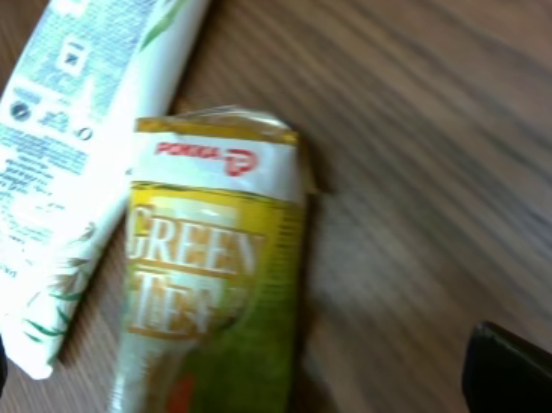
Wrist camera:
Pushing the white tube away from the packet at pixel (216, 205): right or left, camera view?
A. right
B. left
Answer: B
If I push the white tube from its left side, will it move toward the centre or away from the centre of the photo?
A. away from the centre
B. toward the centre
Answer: B
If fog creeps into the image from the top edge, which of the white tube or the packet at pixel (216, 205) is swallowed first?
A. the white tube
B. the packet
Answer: A
